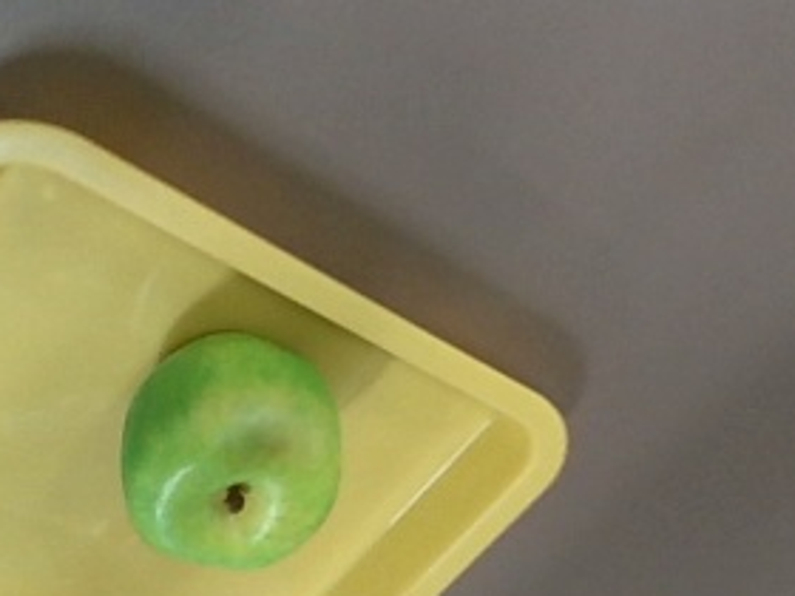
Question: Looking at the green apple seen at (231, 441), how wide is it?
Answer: 2.9 inches

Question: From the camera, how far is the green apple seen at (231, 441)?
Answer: 14.3 inches

